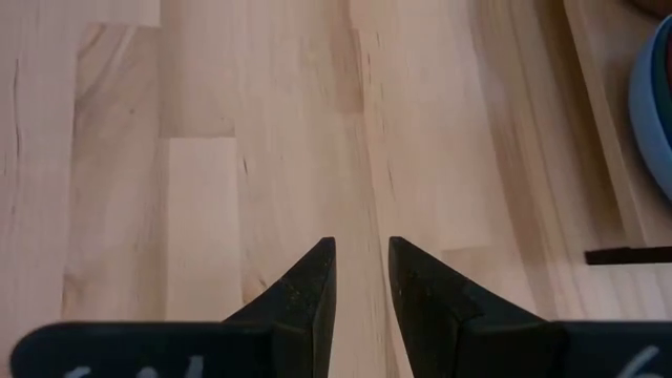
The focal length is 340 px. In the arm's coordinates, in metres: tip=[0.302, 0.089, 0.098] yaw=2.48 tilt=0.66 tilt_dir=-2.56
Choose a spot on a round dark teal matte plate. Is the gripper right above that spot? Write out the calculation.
Round dark teal matte plate: pixel (662, 84)
Where the gripper would land: (306, 265)
Gap right in the picture ≈ 0.220 m
Gap up in the picture ≈ 0.117 m
Picture right, in the arm's axes = (cos(yaw), sin(yaw)) = (cos(2.48), sin(2.48)) = (-0.789, 0.614)
Picture up, in the arm's axes = (-sin(yaw), cos(yaw)) = (-0.614, -0.789)
Move = gap right × picture right + gap up × picture up = 0.220 × (-0.789, 0.614) + 0.117 × (-0.614, -0.789) = (-0.245, 0.043) m
Goal = tip + move = (0.302, 0.089) + (-0.245, 0.043) = (0.057, 0.132) m
Distance to move = √((-0.245)² + 0.043²) = 0.249 m
Lined up (within 0.02 m)? 0.249 ≥ 0.02, so no
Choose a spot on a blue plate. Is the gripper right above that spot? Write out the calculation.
Blue plate: pixel (649, 134)
Where the gripper would land: (306, 265)
Gap right in the picture ≈ 0.223 m
Gap up in the picture ≈ 0.088 m
Picture right, in the arm's axes = (cos(yaw), sin(yaw)) = (cos(2.48), sin(2.48)) = (-0.789, 0.614)
Picture up, in the arm's axes = (-sin(yaw), cos(yaw)) = (-0.614, -0.789)
Move = gap right × picture right + gap up × picture up = 0.223 × (-0.789, 0.614) + 0.088 × (-0.614, -0.789) = (-0.230, 0.067) m
Goal = tip + move = (0.302, 0.089) + (-0.230, 0.067) = (0.072, 0.156) m
Distance to move = √((-0.230)² + 0.067²) = 0.240 m
Lined up (within 0.02 m)? 0.240 ≥ 0.02, so no
